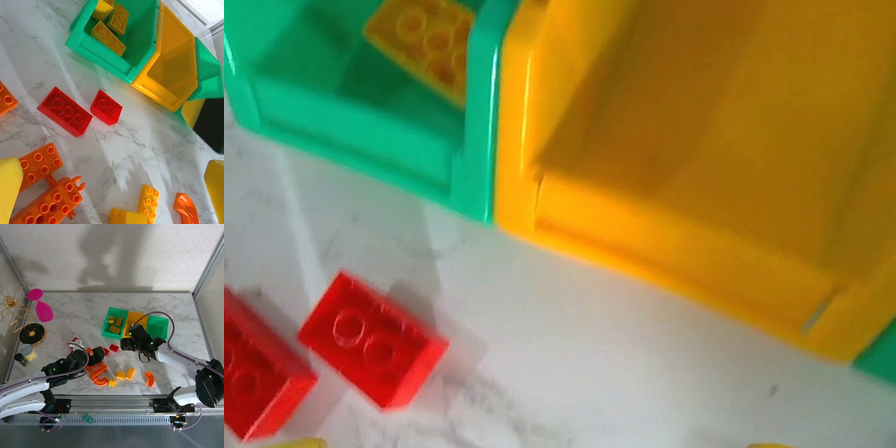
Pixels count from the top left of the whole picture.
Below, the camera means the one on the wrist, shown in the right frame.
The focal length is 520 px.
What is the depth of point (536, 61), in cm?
13.9
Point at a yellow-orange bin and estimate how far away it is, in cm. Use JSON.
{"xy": [679, 252], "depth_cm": 15.6}
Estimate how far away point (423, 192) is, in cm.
18.8
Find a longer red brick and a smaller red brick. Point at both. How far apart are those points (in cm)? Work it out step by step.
Longer red brick: at (234, 358), depth ~ 20.4 cm
Smaller red brick: at (372, 339), depth ~ 19.2 cm
Gap across the image ~ 5.9 cm
Depth gap = 20.4 - 19.2 = 1.2 cm
Total distance = sqrt(gap across the image**2 + depth gap**2) = sqrt(5.9**2 + 1.2**2) = 6.0 cm
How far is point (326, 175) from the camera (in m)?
0.234
